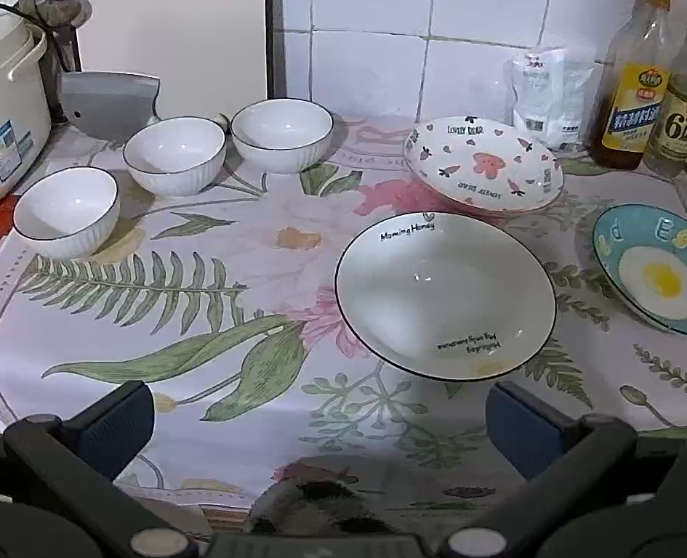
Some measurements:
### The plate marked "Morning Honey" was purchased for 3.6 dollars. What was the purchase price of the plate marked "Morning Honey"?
3.6 dollars.

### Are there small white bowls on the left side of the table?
Yes, there are.

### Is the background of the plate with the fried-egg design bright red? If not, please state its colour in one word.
Blue-green.

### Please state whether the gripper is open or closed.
The gripper is open.

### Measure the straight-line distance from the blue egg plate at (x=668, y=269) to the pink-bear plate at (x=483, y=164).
about 266 millimetres

